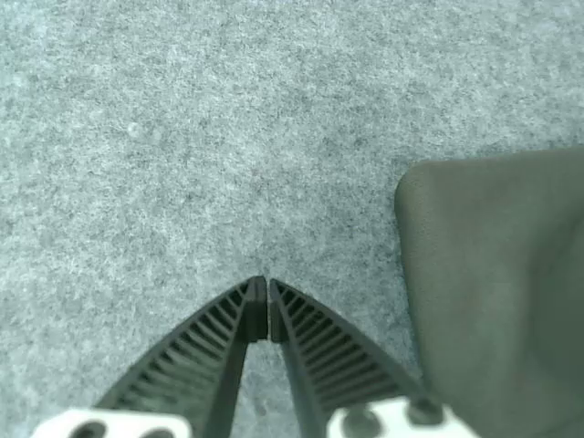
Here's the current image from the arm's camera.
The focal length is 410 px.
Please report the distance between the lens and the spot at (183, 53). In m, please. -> 0.188 metres.
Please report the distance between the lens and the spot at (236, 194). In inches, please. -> 6.9 inches.
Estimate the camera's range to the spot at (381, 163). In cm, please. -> It's about 18.7 centimetres away.
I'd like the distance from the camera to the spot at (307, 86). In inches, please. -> Depth: 7.6 inches.
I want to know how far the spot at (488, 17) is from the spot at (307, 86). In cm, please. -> Just about 10.8 centimetres.
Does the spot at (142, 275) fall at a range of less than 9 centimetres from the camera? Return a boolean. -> False
